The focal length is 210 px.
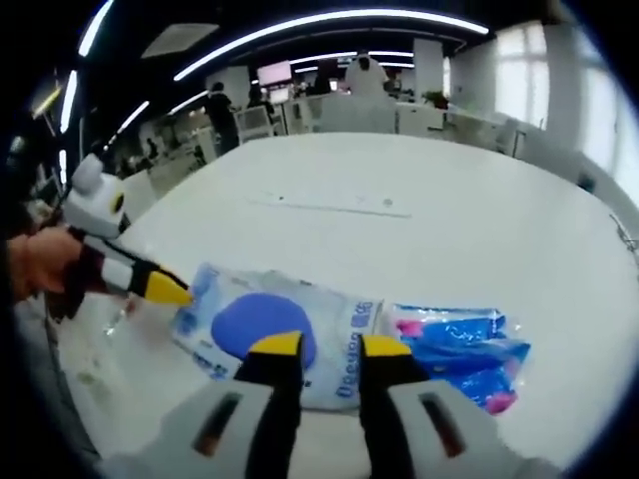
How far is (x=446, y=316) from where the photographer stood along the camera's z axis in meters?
0.175

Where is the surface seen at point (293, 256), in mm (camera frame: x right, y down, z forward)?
(-45, 17, 264)

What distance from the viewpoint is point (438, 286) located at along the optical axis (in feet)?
0.675

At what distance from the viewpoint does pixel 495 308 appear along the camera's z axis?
16.8 centimetres

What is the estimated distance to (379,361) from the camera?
0.083m

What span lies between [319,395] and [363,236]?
0.206 m

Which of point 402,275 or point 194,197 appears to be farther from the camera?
point 194,197

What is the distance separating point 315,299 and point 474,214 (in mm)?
305

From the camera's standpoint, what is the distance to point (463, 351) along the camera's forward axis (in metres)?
0.119

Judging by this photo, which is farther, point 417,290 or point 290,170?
point 290,170

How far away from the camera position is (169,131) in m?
3.579

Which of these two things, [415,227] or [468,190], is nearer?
[415,227]

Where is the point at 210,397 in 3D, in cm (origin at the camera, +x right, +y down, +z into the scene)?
(-3.8, 5.0, 4.6)

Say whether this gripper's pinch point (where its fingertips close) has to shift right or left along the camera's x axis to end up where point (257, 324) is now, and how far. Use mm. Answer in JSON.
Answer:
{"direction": "left", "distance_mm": 79}

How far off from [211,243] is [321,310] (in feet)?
0.745

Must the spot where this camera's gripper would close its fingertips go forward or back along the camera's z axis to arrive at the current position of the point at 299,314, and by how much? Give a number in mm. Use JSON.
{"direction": "forward", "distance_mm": 58}

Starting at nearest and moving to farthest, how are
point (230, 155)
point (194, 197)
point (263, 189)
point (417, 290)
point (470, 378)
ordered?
point (470, 378)
point (417, 290)
point (263, 189)
point (194, 197)
point (230, 155)

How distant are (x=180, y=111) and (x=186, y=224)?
5750 millimetres

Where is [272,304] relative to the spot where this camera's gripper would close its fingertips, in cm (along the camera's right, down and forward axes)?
(-6.7, 0.5, 6.9)

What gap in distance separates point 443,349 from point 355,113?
1207mm

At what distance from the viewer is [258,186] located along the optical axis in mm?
448

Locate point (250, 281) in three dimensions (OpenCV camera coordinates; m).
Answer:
(-0.088, 0.043, 0.222)

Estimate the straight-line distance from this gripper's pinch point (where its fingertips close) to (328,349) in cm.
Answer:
4.4

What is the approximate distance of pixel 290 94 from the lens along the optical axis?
276.2 centimetres

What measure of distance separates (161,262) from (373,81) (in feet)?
8.224

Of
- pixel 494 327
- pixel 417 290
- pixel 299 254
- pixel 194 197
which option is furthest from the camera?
pixel 194 197

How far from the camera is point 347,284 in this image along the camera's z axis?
0.734ft
